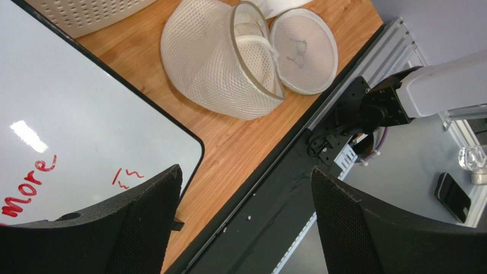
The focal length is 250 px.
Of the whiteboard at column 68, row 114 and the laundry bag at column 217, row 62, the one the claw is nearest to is the whiteboard.
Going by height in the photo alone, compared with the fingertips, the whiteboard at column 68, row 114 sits higher.
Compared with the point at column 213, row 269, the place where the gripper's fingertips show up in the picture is higher.
